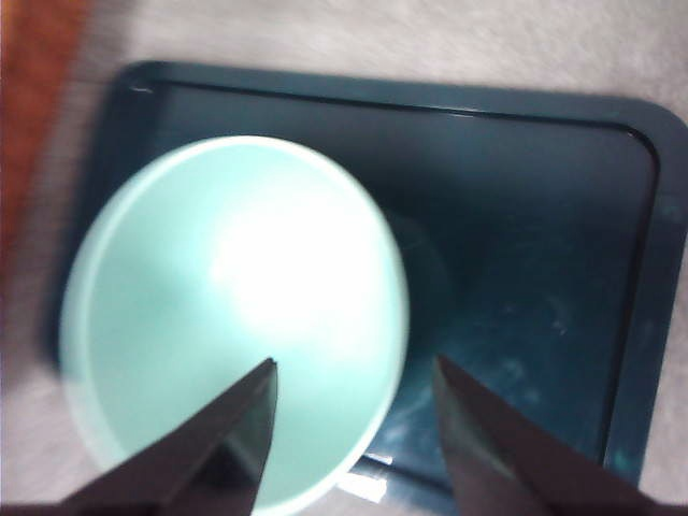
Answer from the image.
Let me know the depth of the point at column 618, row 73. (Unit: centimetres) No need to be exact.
18 cm.
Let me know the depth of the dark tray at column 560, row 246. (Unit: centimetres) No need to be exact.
18 cm.
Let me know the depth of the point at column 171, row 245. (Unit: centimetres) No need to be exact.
19 cm.
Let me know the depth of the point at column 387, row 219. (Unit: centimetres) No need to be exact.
20 cm.
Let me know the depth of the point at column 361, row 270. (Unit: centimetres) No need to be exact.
19 cm.
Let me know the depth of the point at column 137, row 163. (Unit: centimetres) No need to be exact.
24 cm.
